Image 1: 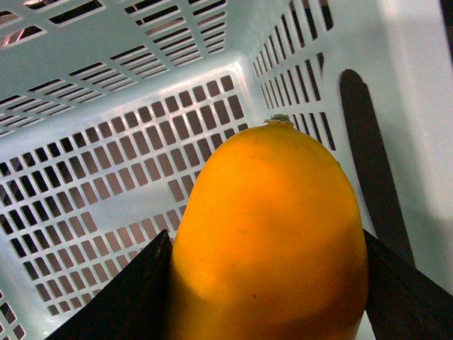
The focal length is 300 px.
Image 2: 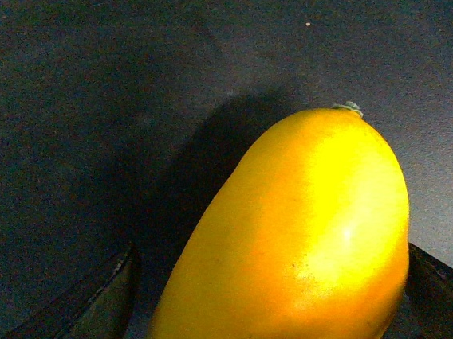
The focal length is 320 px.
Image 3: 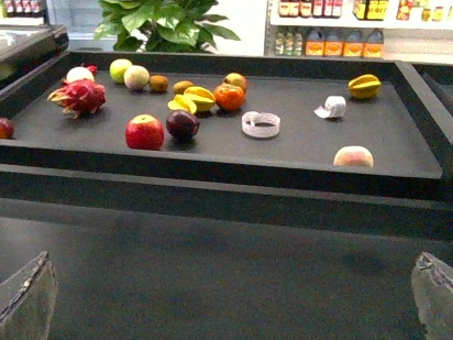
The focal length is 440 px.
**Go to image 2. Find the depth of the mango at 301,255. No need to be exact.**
That's 3 inches.

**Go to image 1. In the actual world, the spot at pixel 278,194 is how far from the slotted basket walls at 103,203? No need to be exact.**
Roughly 10 inches.

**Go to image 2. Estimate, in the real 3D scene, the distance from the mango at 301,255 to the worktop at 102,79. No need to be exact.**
Around 4 inches.

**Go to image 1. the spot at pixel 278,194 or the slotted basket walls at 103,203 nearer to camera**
The spot at pixel 278,194 is the nearer one.

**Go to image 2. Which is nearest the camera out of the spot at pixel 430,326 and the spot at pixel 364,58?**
It's the spot at pixel 430,326.

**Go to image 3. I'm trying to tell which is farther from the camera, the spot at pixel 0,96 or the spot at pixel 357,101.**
The more distant is the spot at pixel 357,101.

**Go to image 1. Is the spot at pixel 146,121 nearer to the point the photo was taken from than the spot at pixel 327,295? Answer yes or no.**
no

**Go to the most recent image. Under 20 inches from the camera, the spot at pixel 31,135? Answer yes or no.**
no

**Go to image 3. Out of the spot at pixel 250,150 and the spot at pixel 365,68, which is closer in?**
The spot at pixel 250,150, by the look of it.

